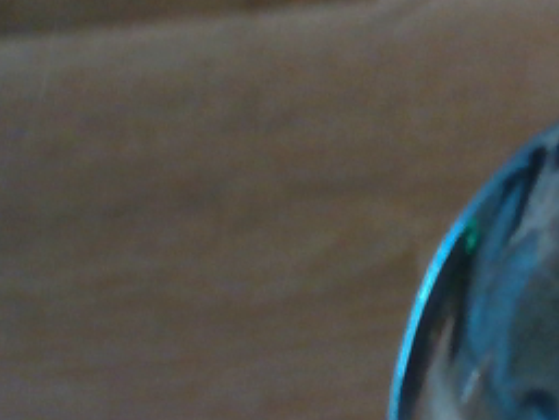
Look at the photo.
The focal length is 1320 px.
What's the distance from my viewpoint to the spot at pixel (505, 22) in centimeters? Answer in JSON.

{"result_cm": 27.0}

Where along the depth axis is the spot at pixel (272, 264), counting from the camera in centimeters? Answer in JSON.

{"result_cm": 26.1}

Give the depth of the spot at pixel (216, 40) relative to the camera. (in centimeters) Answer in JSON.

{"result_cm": 27.2}

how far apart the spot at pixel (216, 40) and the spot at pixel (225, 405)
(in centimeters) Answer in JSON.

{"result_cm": 7.5}

